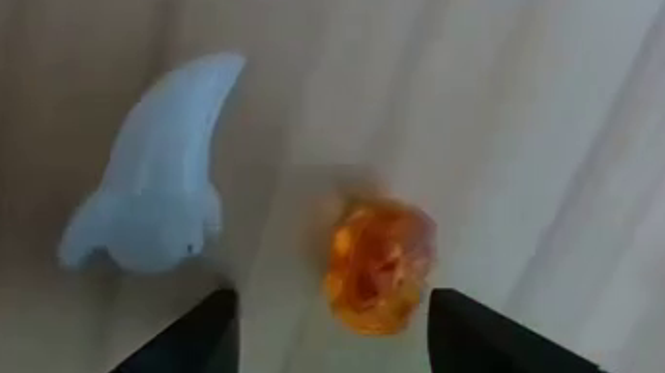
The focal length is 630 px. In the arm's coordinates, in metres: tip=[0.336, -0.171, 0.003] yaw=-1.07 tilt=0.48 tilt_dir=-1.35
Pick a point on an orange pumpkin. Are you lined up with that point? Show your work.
Orange pumpkin: at (377, 265)
Going straight down, the gripper lands at: (304, 280)
Gap right in the image ≈ 0.010 m
Gap up in the image ≈ 0.005 m
Image right, in the arm's axes = (cos(yaw), sin(yaw)) = (cos(-1.07), sin(-1.07)) = (0.480, -0.877)
Image up, in the arm's axes = (-sin(yaw), cos(yaw)) = (0.877, 0.480)
Move = gap right × image right + gap up × image up = 0.010 × (0.480, -0.877) + 0.005 × (0.877, 0.480) = (0.009, -0.006) m
New position = tip + move = (0.336, -0.171) + (0.009, -0.006) = (0.345, -0.177) m
Distance to move = √(0.009² + (-0.006)²) = 0.011 m
Lined up (within 0.02 m)? 0.011 < 0.02, so yes
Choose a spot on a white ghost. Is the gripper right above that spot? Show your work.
White ghost: at (153, 194)
Going straight down, the gripper lands at: (304, 280)
Gap right in the image ≈ -0.028 m
Gap up in the image ≈ 0.026 m
Image right, in the arm's axes = (cos(yaw), sin(yaw)) = (cos(-1.07), sin(-1.07)) = (0.480, -0.877)
Image up, in the arm's axes = (-sin(yaw), cos(yaw)) = (0.877, 0.480)
Move = gap right × image right + gap up × image up = -0.028 × (0.480, -0.877) + 0.026 × (0.877, 0.480) = (0.009, 0.037) m
New position = tip + move = (0.336, -0.171) + (0.009, 0.037) = (0.345, -0.134) m
Distance to move = √(0.009² + 0.037²) = 0.038 m
Lined up (within 0.02 m)? 0.038 ≥ 0.02, so no
